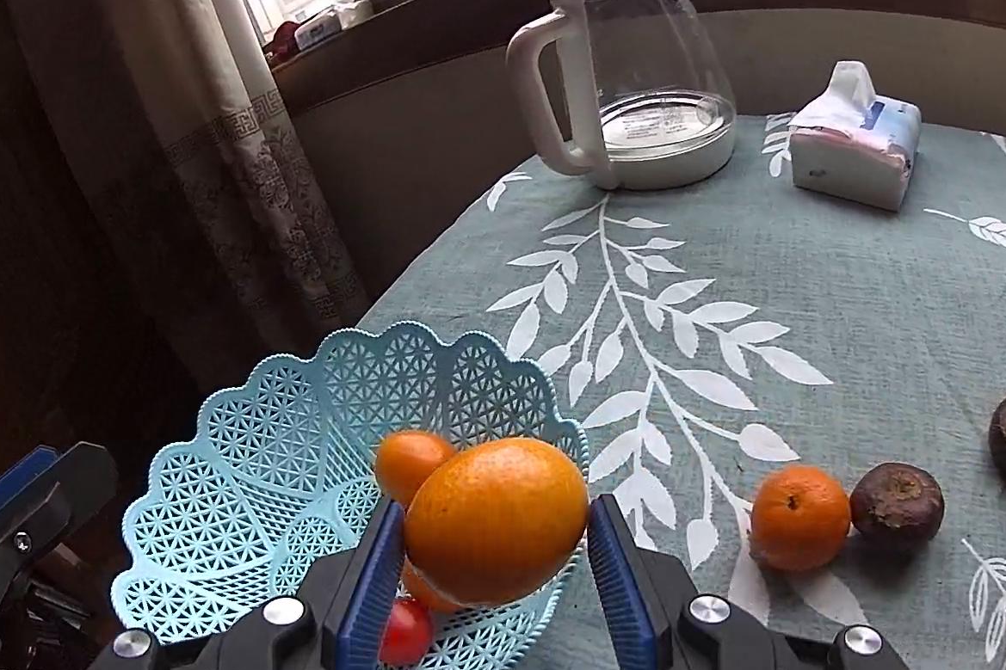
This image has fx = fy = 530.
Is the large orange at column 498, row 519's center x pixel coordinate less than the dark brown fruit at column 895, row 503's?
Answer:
Yes
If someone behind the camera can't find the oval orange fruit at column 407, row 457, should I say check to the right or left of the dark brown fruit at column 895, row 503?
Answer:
Left
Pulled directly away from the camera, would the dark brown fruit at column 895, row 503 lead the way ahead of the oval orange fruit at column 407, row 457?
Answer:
No
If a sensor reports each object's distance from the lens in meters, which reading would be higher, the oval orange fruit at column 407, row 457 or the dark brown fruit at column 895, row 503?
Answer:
The oval orange fruit
